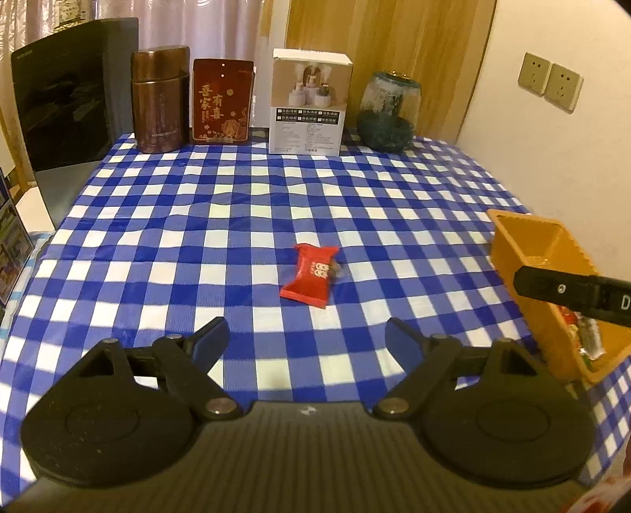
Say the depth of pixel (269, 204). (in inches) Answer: About 16 inches.
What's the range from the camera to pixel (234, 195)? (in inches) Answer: About 16 inches.
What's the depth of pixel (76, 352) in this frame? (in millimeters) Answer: About 200 millimeters.
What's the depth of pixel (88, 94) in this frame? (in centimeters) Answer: About 50 centimeters.
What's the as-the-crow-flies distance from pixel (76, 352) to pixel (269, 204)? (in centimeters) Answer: About 31 centimeters.
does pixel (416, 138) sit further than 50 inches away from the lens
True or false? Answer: False.
